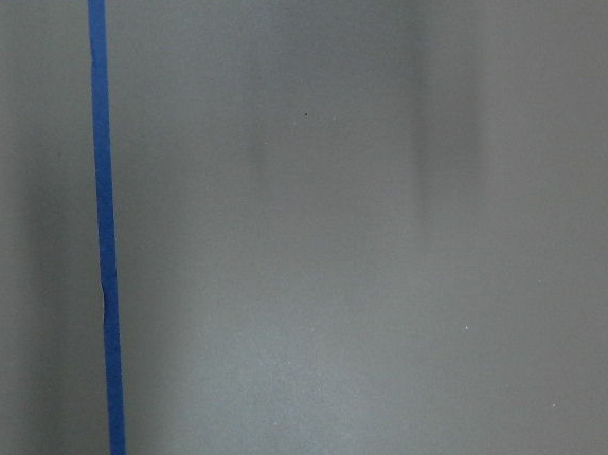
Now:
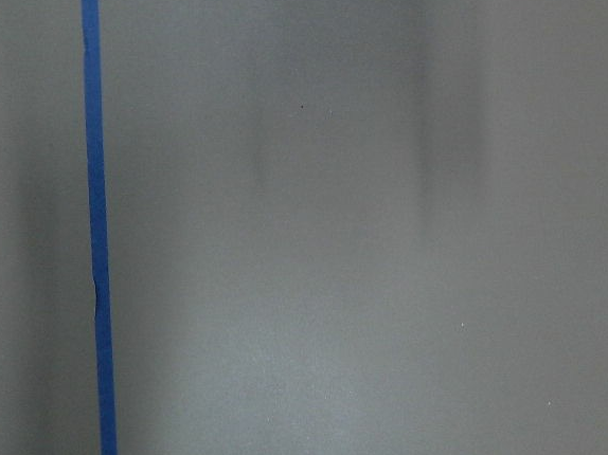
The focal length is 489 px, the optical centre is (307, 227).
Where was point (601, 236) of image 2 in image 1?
[602, 238]
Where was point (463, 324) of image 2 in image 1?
[467, 327]
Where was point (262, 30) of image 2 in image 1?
[266, 39]
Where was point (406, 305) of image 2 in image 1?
[410, 308]
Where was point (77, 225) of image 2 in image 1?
[86, 233]
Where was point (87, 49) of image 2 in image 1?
[94, 60]
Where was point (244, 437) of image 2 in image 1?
[251, 442]
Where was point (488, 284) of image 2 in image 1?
[492, 287]
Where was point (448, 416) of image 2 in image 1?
[454, 418]
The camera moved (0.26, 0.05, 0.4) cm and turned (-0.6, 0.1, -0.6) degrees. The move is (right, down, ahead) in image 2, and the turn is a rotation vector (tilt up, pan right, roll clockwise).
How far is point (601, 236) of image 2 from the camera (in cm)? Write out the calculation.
In image 1: (602, 238)
Lens distortion: small
With the camera's turn undone = (602, 238) rotated by (0.6, -0.1, 0.6) degrees = (601, 236)
Parallax in x = 601 - 601 = 0 px, too small to triangulate
Estimated depth ≈ 31.4 cm
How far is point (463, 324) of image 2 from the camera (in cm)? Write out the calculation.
In image 1: (467, 327)
Lens distortion: small
With the camera's turn undone = (467, 327) rotated by (0.6, -0.1, 0.6) degrees = (465, 323)
Parallax in x = 465 - 463 = 2 px, too small to triangulate
Estimated depth ≈ 31.7 cm
